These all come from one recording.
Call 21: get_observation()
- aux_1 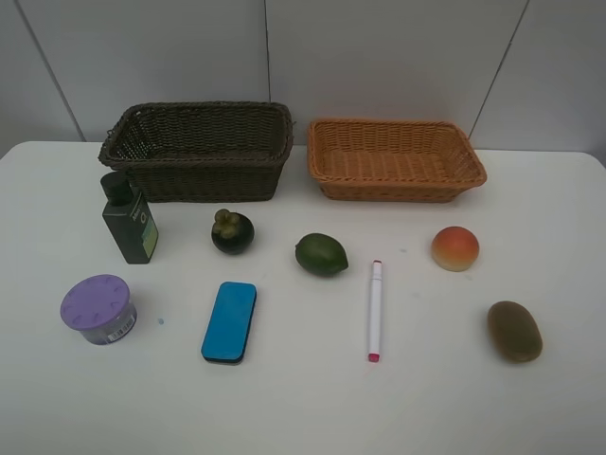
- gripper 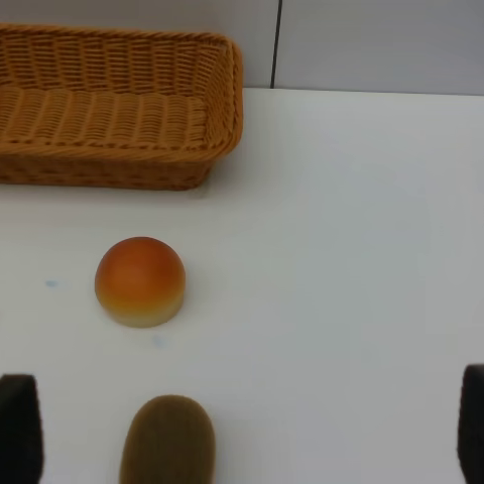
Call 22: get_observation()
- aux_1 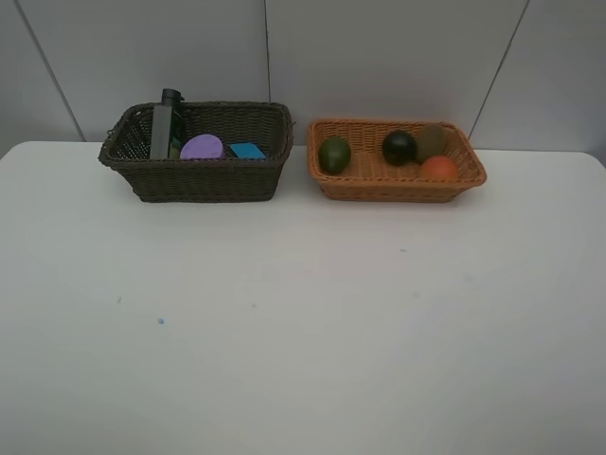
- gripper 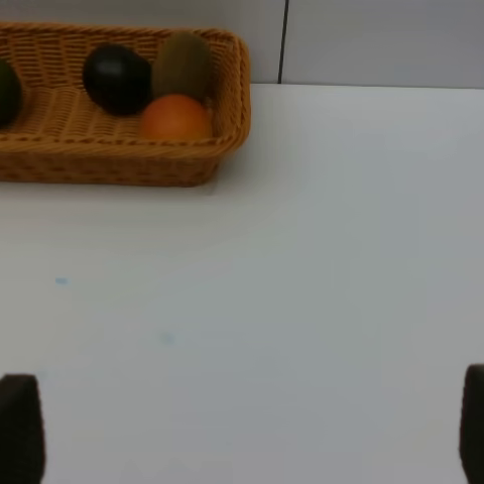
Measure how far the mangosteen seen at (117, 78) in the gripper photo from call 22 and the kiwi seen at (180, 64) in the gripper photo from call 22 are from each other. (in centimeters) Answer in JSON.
{"estimate_cm": 6.3}
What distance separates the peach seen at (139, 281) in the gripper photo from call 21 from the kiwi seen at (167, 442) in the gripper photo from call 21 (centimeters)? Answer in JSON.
{"estimate_cm": 12.0}
